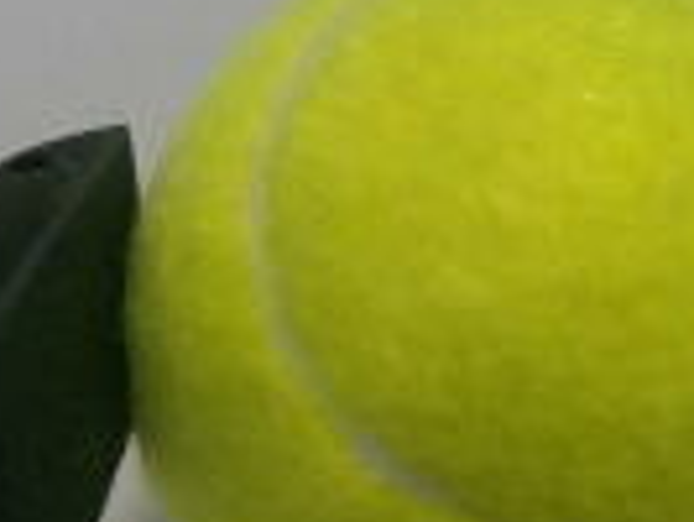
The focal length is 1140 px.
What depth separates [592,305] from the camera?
0.083m

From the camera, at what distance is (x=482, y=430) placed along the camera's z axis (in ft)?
0.273

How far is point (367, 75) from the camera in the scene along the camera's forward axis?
0.092 metres

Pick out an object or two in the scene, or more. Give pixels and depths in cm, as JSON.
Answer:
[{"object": "ball", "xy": [524, 321], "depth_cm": 8.3}]

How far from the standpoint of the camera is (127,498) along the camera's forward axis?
5.52 inches

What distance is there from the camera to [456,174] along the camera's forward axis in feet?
0.284

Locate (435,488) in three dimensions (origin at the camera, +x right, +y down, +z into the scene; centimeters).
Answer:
(0.7, 1.7, 8.5)

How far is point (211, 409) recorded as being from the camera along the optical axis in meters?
0.094

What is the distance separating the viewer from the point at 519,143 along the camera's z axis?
8.6 cm

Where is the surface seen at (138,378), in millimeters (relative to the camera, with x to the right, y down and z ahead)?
(-18, 11, 103)

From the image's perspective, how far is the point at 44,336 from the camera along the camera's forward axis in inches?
3.46

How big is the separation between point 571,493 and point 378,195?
0.088ft

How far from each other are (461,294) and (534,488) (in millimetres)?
15
